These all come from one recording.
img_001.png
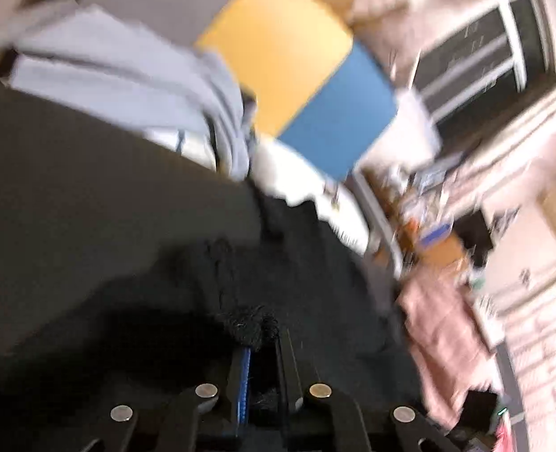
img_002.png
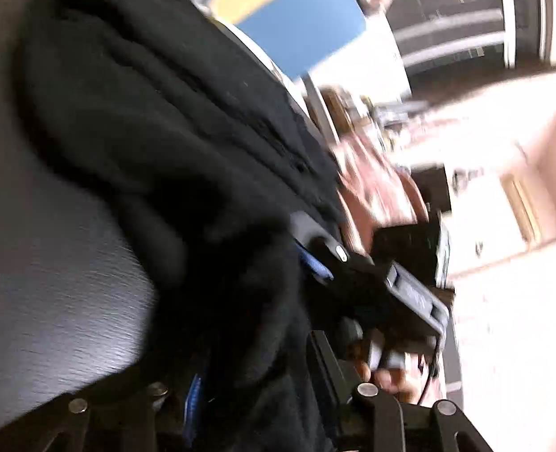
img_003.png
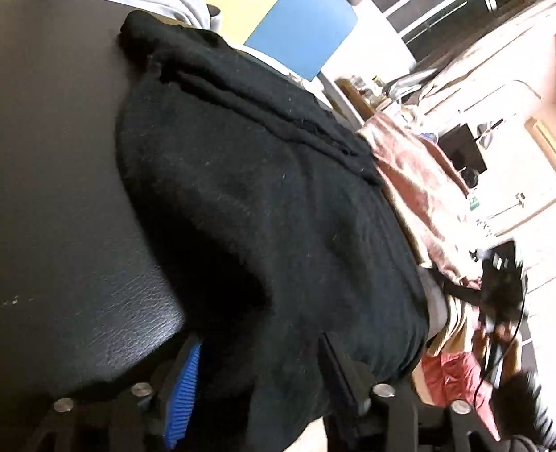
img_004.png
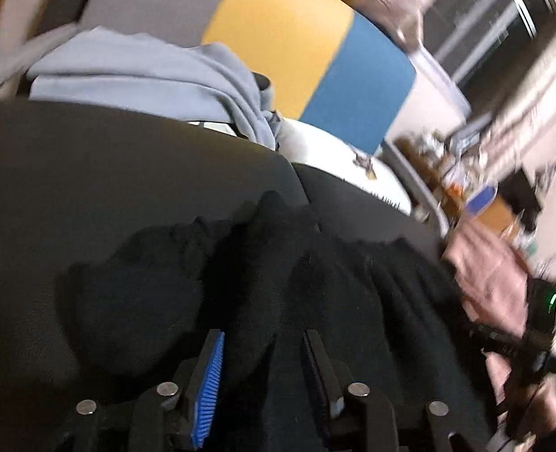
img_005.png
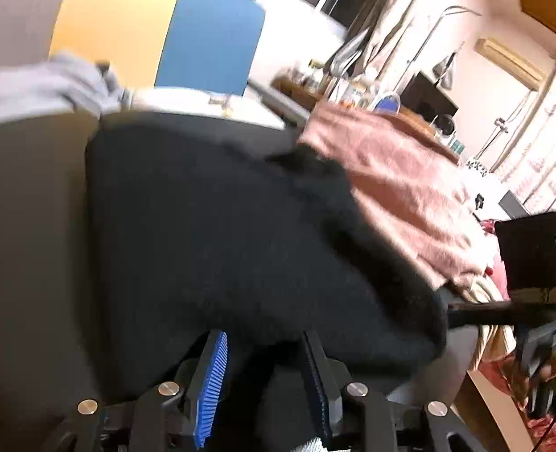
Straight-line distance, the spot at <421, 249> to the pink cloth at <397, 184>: 4.5 in.
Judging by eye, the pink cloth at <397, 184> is 16.6 in from the camera.
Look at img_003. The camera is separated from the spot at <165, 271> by 5.4 in.
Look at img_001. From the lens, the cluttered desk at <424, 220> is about 59.0 in away.
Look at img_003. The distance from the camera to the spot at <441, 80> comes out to 57.5 in.
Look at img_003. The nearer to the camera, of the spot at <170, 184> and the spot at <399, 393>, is the spot at <399, 393>.
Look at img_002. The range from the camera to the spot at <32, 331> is 2.2 in.
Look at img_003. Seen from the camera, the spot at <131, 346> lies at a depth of 4.1 in.
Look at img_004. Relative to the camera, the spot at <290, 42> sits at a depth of 27.2 in.
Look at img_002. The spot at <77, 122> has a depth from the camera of 3.5 in.
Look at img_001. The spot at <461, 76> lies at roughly 46.8 in from the camera.
